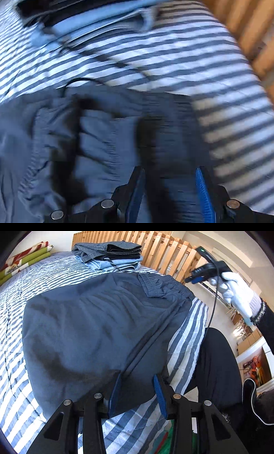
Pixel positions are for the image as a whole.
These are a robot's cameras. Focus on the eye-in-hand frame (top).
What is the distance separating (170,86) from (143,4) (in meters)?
0.129

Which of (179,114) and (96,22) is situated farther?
(96,22)

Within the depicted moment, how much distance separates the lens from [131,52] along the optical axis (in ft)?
0.801

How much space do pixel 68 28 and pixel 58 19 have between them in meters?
0.024

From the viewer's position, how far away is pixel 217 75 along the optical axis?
21.7cm

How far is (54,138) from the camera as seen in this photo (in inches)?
6.26

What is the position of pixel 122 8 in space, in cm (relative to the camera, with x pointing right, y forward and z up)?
(-2.8, 21.6, 14.9)

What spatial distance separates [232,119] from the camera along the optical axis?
18.9 cm

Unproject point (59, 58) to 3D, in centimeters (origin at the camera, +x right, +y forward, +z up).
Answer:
(-13.1, 25.5, 8.7)

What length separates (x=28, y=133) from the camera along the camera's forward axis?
183 mm

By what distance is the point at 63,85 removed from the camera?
23.0 cm

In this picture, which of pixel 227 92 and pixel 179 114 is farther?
pixel 227 92

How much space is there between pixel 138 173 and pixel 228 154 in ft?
0.433

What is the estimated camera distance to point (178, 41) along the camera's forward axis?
9.83 inches

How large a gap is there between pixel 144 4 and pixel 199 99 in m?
0.159

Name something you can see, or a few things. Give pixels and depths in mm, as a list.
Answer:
- waistband (168, 134): 156 mm

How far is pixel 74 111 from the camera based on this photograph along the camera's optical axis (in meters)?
0.174

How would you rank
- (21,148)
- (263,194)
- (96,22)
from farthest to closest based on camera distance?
(96,22) > (21,148) > (263,194)
